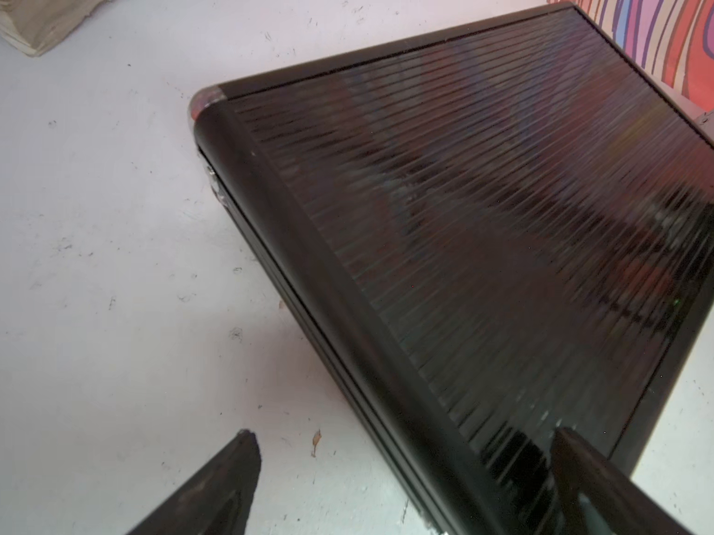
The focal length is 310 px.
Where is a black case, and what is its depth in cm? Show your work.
Location: (483, 242)
Edge pixels: (390, 42), (646, 443)
Size in pixels = √((646 - 390)² + (443 - 42)²) = 476 px
Physical size ≈ 20.1 cm
Distance from the camera = focal length · physical size / size in pixels = 310 · 20.1 / 476 = 13.1 cm
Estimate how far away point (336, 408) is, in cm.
16.0
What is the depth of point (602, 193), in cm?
16.6
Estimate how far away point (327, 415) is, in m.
0.158
